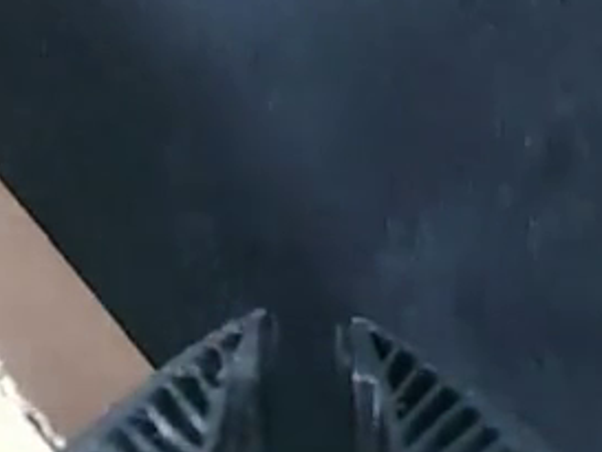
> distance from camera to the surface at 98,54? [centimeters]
16.3
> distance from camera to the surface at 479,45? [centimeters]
15.0
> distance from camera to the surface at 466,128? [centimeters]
15.1
